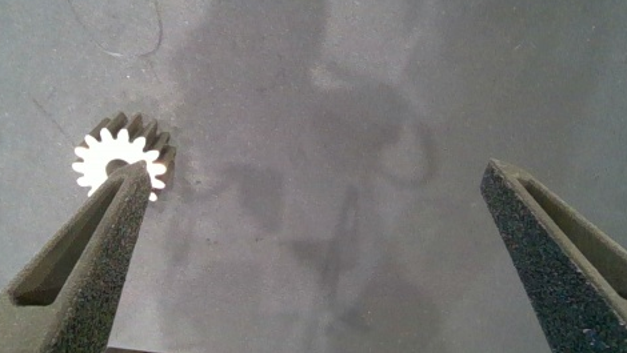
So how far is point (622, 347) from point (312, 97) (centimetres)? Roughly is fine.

Roughly 20 centimetres.

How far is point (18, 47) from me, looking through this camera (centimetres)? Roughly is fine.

Roughly 23 centimetres.

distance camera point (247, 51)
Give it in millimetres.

Roughly 241 millimetres.

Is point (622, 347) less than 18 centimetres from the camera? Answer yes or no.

Yes.

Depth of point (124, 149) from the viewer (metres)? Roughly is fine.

Roughly 0.22 metres.

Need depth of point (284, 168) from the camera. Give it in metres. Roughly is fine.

Roughly 0.27 metres.

